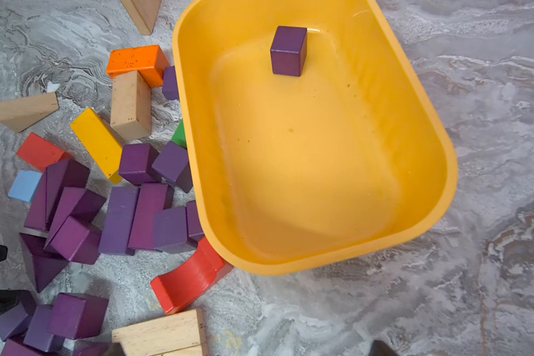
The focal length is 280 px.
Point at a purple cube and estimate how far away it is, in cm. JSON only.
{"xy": [289, 45], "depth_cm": 25.7}
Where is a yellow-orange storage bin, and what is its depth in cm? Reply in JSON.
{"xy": [324, 161], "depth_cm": 24.7}
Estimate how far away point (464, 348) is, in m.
0.189
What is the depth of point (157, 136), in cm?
29.8
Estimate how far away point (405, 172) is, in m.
0.216
